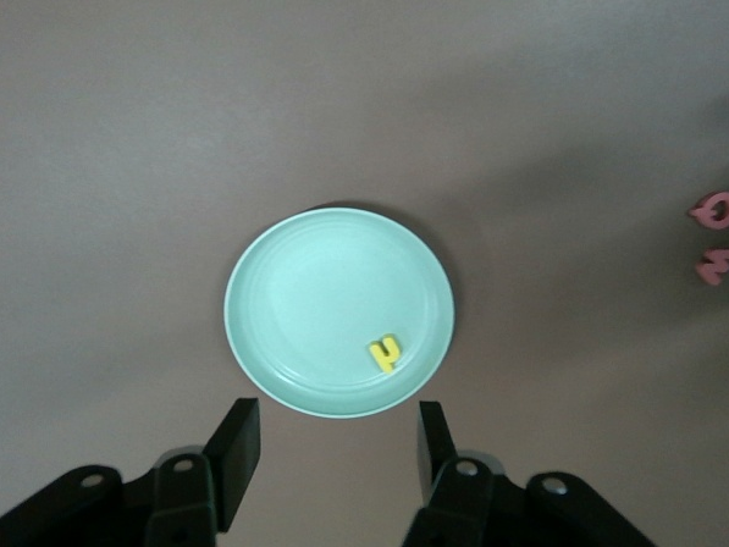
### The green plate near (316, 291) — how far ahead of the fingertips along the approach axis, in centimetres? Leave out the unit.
26.6

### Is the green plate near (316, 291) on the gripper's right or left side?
left

